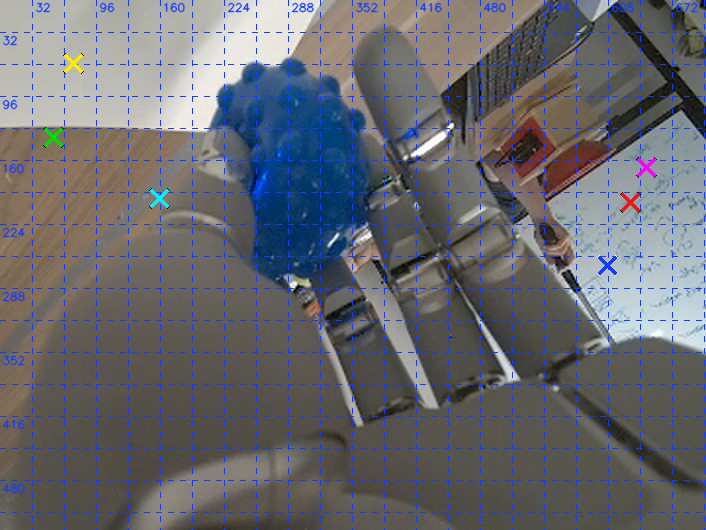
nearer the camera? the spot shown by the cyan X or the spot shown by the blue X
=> The spot shown by the cyan X, I think.
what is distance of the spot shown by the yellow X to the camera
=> About 0.180 m from the camera.
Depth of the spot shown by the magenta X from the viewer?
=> Its depth is about 1.824 m.
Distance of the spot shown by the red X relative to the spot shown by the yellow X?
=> My estimate is 2.016 m.
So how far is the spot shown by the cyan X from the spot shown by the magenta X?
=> roughly 1.944 m
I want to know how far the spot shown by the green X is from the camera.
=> The camera is 0.224 m from the spot shown by the green X.
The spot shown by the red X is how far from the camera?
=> Looks like 1.835 m.
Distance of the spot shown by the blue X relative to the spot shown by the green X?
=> Roughly 1.983 m.
